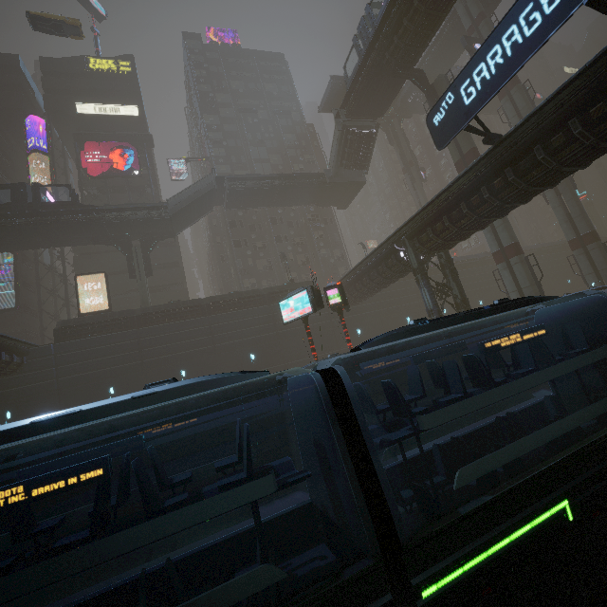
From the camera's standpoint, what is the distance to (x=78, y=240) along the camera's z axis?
30891mm

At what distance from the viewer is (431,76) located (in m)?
45.0

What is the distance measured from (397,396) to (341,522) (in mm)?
2243

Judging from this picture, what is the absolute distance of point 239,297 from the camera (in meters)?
30.3

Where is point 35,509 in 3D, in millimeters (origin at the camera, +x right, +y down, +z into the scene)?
(-7863, 6053, 8906)

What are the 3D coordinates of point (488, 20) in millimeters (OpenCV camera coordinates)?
(20199, -30841, 33062)

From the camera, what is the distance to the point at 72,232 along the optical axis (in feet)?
96.7

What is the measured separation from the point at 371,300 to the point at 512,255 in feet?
45.3

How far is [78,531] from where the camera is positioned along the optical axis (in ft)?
13.0

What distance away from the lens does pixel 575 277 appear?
46.2 m

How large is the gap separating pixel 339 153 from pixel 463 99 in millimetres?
24794

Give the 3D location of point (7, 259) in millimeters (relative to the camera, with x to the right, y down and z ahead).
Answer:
(-33081, -4922, 33875)

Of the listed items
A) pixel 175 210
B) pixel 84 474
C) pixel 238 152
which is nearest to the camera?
pixel 84 474

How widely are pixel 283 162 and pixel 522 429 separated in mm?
50588

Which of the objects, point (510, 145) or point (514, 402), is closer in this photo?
point (514, 402)

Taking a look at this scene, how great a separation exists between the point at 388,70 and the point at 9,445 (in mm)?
43496

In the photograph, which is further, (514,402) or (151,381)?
(151,381)

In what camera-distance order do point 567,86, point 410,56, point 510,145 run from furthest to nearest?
point 410,56, point 510,145, point 567,86

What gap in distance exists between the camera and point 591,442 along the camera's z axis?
18.9ft

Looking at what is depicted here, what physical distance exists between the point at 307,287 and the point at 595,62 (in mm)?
13910

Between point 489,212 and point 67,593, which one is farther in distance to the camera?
point 489,212

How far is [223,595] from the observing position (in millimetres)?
3695

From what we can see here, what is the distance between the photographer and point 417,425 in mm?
5664
